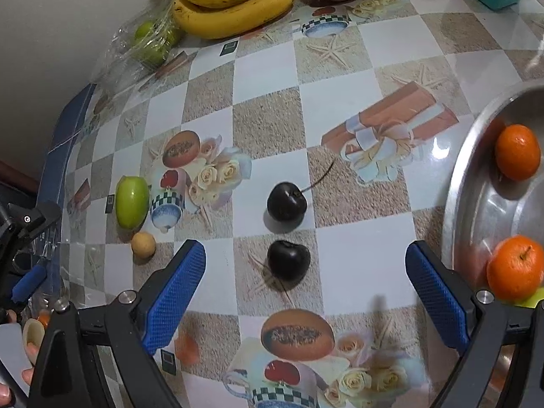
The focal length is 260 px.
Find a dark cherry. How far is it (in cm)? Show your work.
Location: (287, 203)
Edge pixels: (287, 182), (287, 222)
Apparent span = 222 − 182 = 40 px
True span ≈ 2.6 cm
Depth = focal length × true span ÷ apparent span = 260 × 2.6 ÷ 40 = 16.9 cm
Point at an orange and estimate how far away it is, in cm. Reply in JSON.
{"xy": [517, 149], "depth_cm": 11.9}
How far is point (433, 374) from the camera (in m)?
0.11
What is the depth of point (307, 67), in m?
0.22
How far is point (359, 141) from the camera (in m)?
0.19
